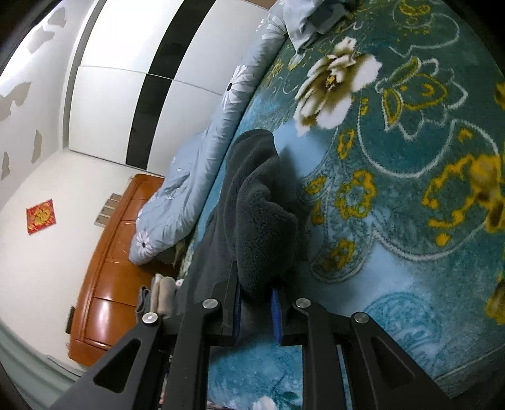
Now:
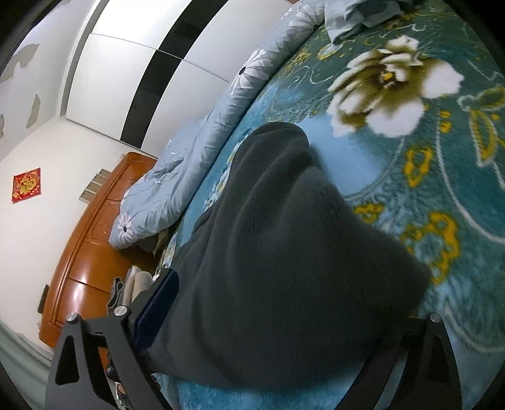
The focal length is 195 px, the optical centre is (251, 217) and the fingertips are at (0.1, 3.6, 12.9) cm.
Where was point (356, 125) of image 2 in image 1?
[310, 125]
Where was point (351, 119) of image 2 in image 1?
[308, 120]
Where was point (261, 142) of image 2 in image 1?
[239, 148]
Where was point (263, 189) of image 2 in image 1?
[237, 184]
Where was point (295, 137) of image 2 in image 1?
[261, 139]
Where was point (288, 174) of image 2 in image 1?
[253, 169]
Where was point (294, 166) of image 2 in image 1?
[257, 163]
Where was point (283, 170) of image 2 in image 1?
[250, 167]
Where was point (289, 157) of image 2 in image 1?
[255, 155]
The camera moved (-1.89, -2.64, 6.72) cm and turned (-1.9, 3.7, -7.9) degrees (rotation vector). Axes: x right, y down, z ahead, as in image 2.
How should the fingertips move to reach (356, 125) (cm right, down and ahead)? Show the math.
Match in image 1: (310, 125)
Lens distortion: too large to triangulate
Depth by eye ≈ 13.6 cm
Right of the camera ≈ 9.0 cm
Down from the camera ≈ -7.9 cm
Offset = (right, down, depth) - fingertips = (9.0, -7.9, 13.6) - (0.1, 3.6, 12.9) = (8.9, -11.5, 0.7) cm
If I closed now, would that point be between the fingertips? no
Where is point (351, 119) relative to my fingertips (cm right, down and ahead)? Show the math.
Match in image 1: (308, 120)
Lens distortion: too large to triangulate
Depth by eye ≈ 14.2 cm
Right of the camera ≈ 9.0 cm
Down from the camera ≈ -8.8 cm
Offset = (right, down, depth) - fingertips = (9.0, -8.8, 14.2) - (0.1, 3.6, 12.9) = (8.9, -12.4, 1.3) cm
If I closed now, would that point be between the fingertips? no
